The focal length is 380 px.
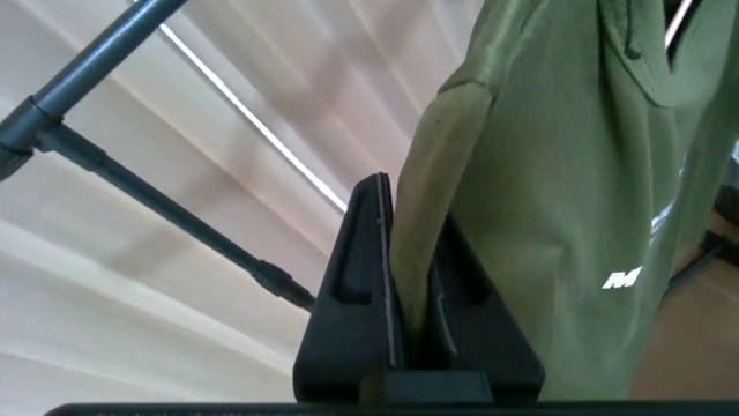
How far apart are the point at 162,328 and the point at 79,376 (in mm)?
193

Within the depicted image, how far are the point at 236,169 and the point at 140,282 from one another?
0.307 metres

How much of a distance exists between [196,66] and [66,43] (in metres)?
0.161

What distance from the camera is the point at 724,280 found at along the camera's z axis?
2.870ft

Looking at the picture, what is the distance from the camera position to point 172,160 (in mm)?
622

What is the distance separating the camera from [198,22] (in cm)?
53.3

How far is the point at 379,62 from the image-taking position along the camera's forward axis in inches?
27.34

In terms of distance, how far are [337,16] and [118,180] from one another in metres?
0.444

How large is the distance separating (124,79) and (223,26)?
16.5cm

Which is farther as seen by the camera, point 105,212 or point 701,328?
point 701,328

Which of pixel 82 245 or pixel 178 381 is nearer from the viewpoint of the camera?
pixel 82 245

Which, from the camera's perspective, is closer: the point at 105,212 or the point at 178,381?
the point at 105,212

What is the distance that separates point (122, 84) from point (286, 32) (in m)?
0.257

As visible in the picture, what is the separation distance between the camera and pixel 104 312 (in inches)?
29.06

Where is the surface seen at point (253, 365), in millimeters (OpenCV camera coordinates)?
(-299, 430, 1005)

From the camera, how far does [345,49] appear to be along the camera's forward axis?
2.169 ft

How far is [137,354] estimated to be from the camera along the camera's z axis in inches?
32.60

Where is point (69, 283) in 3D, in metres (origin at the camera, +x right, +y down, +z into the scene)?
(-0.540, 0.143, 0.681)

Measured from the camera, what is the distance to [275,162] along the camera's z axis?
2.372ft

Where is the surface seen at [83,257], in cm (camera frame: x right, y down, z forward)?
(-50.5, 9.2, 66.9)

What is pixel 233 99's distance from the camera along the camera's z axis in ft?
2.045
